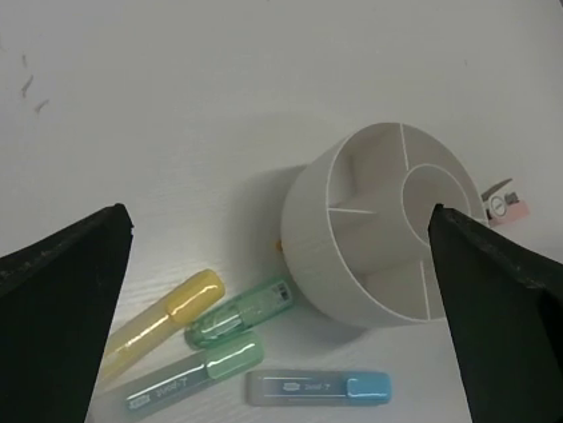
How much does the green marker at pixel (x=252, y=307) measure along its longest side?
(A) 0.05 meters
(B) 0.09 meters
(B)
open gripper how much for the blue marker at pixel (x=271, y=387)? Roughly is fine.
0.02 meters
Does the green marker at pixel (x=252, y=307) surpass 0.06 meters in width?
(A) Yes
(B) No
(B)
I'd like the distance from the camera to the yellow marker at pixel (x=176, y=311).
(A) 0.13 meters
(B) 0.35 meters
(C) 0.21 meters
(B)
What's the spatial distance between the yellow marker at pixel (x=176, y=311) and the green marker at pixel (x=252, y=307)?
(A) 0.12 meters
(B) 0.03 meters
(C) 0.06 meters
(C)
